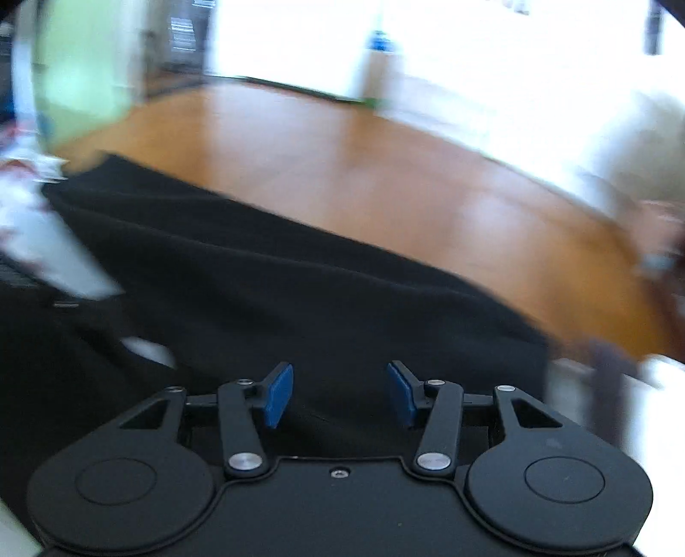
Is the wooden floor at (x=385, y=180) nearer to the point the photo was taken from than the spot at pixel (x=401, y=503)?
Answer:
No.
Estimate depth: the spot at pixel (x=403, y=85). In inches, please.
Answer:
42.9 inches.
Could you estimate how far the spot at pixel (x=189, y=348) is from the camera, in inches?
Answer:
10.0 inches.
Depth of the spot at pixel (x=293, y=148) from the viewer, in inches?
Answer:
25.6 inches.
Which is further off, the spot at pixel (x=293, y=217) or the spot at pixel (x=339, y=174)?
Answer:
The spot at pixel (x=339, y=174).
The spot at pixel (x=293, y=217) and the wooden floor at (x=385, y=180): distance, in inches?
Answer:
10.2 inches.
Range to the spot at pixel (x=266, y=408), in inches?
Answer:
3.5 inches.
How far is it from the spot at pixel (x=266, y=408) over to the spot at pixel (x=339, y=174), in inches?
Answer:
21.9 inches.
